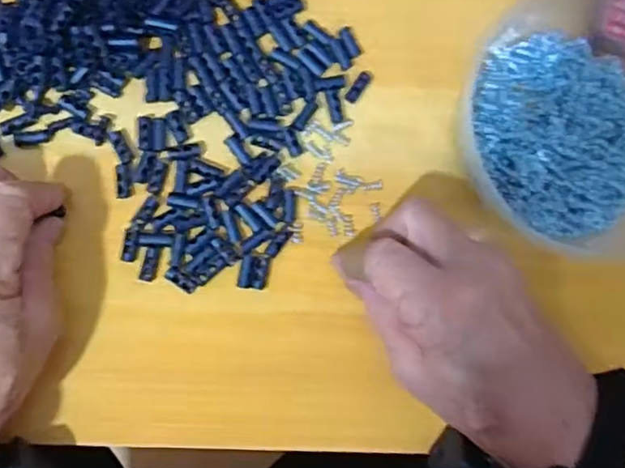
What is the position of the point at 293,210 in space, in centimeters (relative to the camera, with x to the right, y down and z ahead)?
(-1.1, -1.3, 36.4)

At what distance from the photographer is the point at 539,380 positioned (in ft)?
0.992

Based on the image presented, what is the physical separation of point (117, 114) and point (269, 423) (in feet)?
0.627

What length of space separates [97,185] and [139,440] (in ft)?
0.458

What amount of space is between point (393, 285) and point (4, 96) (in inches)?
8.82

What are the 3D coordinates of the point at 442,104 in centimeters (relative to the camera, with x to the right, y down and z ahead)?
(7.3, -7.5, 38.1)

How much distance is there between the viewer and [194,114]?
1.163 feet

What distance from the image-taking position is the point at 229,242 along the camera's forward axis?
35.4cm

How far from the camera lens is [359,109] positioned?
0.375m

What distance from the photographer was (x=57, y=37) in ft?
1.085

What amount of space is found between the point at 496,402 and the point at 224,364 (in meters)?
0.141

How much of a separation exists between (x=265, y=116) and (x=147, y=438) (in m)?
0.188

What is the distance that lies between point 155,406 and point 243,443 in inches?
2.08

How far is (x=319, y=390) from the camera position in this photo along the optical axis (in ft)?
1.214

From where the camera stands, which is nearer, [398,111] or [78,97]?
[78,97]

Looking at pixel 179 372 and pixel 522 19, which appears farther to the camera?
pixel 522 19

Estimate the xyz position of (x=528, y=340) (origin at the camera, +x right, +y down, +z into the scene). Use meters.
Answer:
(0.095, 0.047, 0.303)

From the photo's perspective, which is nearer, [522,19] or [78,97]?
[78,97]

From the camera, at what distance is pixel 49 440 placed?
334 millimetres

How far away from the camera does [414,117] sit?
380 millimetres

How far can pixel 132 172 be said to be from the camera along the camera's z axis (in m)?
0.346
